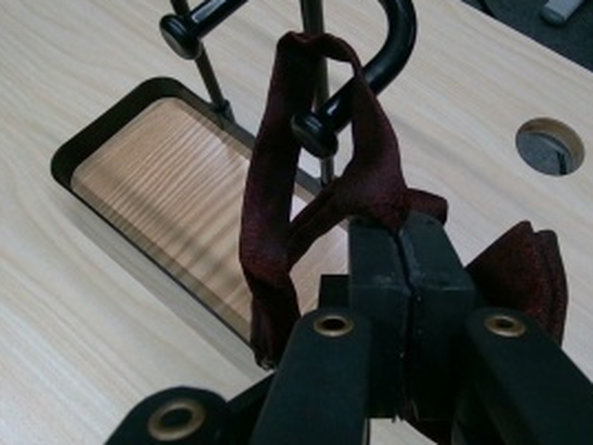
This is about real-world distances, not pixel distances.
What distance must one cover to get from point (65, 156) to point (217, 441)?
0.996 ft

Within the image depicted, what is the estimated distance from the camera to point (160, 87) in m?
0.34

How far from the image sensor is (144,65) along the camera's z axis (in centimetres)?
38.1

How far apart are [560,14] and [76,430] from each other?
4.686ft

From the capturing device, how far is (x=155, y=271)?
0.31 meters

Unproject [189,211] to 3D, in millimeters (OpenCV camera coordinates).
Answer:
(-67, -7, 315)

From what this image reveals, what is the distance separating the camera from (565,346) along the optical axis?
0.27 m

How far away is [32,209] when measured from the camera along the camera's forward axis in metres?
0.33

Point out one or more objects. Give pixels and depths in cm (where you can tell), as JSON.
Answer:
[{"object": "rack", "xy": [399, 21], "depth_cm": 10.6}, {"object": "dark red strap", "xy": [268, 229]}]

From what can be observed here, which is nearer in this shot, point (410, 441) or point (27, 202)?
point (410, 441)

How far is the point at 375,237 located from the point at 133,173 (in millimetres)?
263

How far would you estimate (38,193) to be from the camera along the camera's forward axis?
0.34 metres

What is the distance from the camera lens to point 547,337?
0.214 feet

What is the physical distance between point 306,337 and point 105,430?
246mm

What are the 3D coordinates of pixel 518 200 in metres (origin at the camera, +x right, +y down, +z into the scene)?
(0.150, -0.015, 0.308)

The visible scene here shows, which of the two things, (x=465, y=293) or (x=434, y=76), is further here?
(x=434, y=76)

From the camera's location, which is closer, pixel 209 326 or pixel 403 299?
pixel 403 299

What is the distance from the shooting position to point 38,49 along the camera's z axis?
0.39 m
